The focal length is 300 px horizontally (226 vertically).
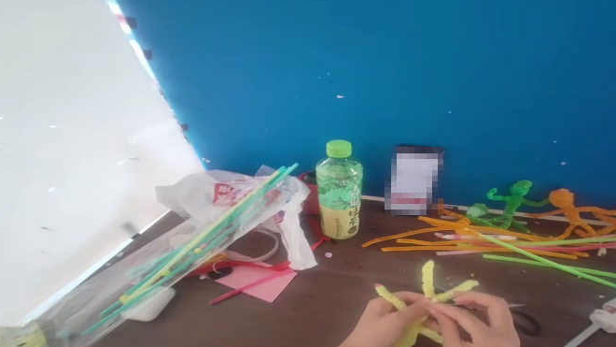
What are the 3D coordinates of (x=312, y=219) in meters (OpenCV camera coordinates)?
(0.007, 0.103, 0.496)

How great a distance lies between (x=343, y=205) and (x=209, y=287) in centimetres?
23.8

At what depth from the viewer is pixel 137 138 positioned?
1.662 feet

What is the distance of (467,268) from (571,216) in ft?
0.718

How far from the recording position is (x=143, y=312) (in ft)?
1.168

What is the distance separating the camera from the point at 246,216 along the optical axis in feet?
1.437

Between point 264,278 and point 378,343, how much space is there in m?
0.205

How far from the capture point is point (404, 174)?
456 millimetres

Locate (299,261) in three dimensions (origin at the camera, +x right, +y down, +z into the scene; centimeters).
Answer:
(-1.2, 15.5, 38.5)

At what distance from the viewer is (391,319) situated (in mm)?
259

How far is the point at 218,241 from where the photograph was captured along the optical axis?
419mm

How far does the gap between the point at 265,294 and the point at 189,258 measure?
121 mm

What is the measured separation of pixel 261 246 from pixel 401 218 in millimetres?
245

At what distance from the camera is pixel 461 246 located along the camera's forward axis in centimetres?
42.2

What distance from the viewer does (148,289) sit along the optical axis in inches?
14.90

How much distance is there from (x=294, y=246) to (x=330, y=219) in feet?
0.267

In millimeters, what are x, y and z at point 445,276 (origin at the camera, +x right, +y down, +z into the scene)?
(196, 194, 380)

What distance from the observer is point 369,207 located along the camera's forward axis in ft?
1.741
